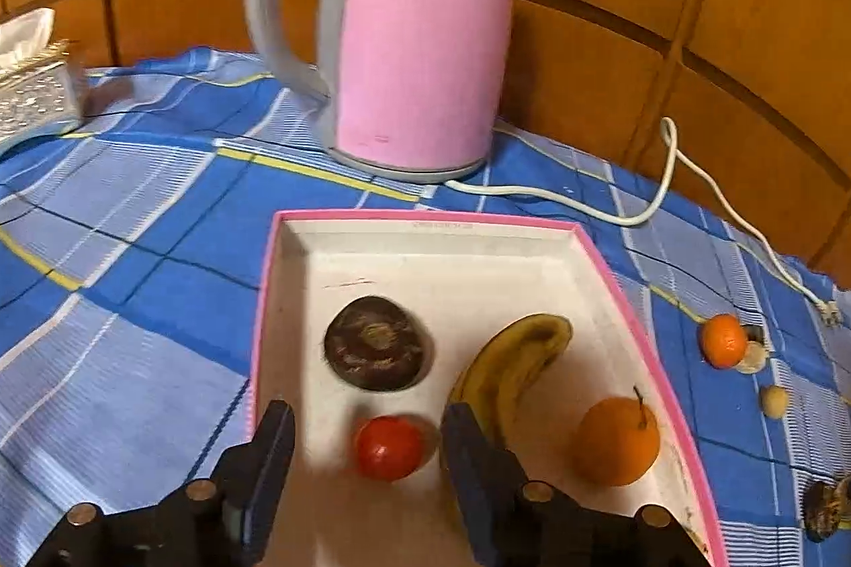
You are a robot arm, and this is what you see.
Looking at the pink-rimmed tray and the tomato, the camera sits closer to the tomato.
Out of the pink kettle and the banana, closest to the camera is the banana.
